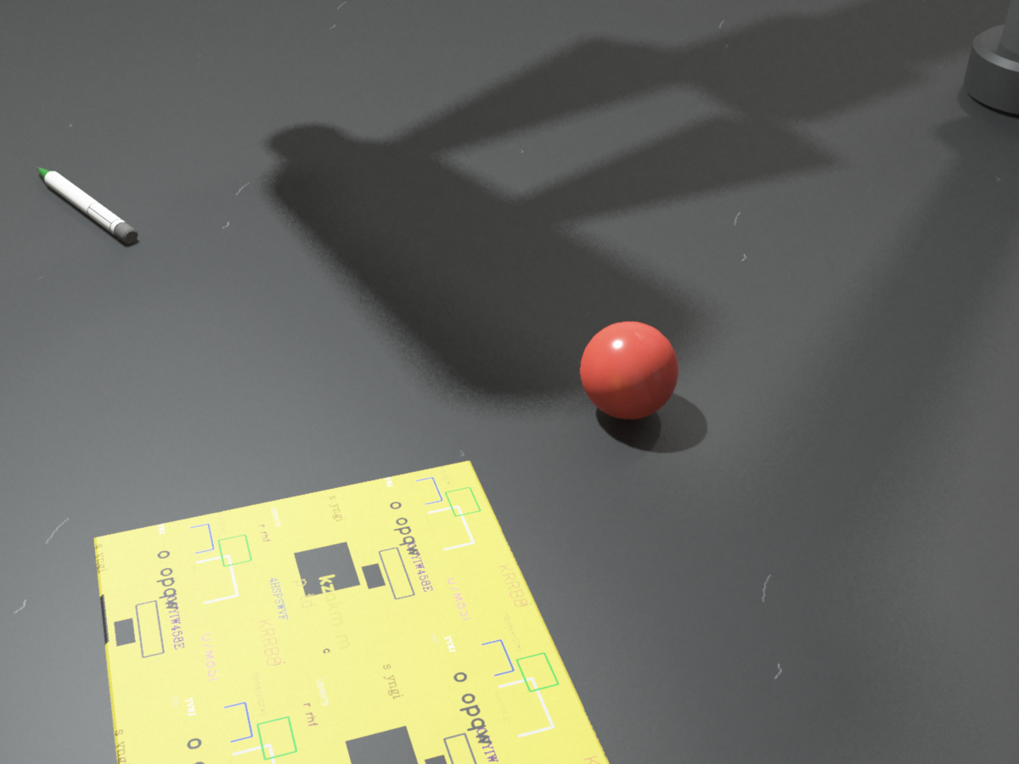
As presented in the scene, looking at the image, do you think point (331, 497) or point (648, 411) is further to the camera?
point (648, 411)

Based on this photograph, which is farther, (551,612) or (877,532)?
(877,532)

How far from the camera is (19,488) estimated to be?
531 millimetres

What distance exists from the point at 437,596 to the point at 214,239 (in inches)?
15.24

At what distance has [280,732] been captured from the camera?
31.6 cm

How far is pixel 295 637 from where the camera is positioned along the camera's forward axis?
1.117 ft

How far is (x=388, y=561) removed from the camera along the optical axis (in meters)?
0.363

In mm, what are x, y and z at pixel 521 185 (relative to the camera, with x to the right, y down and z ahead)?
(7, -113, 739)

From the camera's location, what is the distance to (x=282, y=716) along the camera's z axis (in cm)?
32.0

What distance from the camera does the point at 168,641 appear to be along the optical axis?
0.339 metres

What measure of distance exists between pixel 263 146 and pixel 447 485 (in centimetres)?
44.2

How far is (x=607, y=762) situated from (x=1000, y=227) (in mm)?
500

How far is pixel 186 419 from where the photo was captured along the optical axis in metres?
0.568

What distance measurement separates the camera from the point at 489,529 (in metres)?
0.374

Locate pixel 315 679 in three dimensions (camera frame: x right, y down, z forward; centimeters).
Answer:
(-5.0, 7.6, 32.9)

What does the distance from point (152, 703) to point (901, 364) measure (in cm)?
40.4

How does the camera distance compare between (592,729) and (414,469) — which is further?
(414,469)
